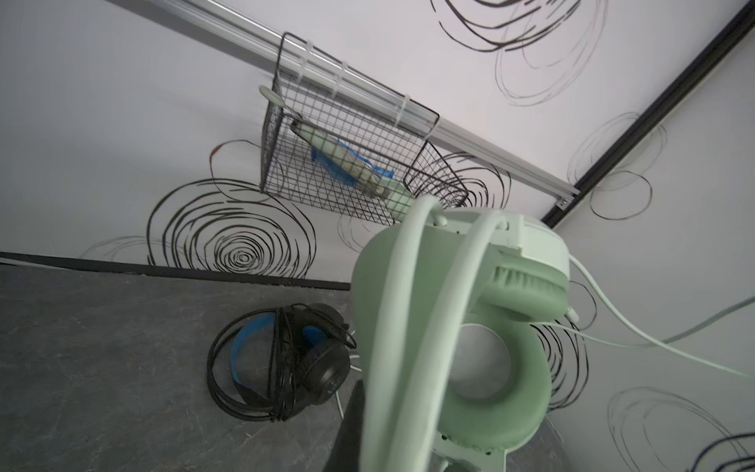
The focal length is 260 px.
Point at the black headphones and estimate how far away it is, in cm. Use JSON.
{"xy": [310, 366], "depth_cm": 40.3}
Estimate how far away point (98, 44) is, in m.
0.318
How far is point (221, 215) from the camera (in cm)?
50.7
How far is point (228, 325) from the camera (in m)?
0.447
